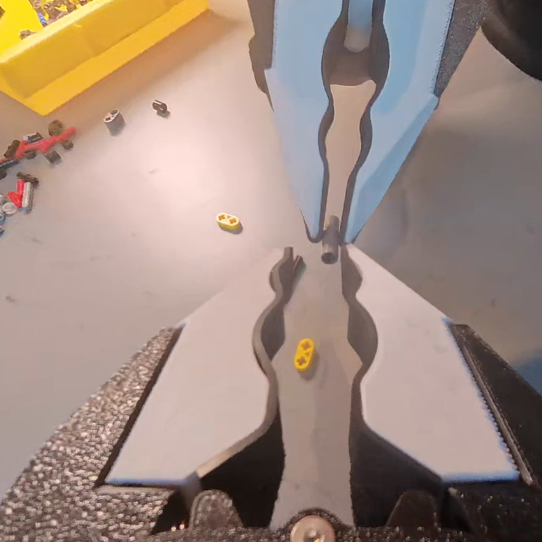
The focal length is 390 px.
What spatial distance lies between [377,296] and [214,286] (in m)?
0.136

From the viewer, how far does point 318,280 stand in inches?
8.40

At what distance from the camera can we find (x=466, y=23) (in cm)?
13.7

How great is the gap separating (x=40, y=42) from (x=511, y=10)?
34.0 centimetres

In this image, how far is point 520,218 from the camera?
0.676 ft

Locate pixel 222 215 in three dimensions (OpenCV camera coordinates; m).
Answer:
(-0.026, -0.032, 0.249)

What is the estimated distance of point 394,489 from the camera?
0.067 metres

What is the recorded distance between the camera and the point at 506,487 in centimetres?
5.6

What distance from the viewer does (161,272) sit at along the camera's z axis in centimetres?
23.9

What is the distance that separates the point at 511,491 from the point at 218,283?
185mm

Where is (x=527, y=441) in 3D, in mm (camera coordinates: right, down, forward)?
(46, 30, 62)

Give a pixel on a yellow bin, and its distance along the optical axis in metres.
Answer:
(99,35), 0.328 metres

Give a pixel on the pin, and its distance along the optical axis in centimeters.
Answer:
(330, 242), 16.1 centimeters

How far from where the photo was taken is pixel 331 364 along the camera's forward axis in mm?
186

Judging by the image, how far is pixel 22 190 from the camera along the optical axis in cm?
29.8
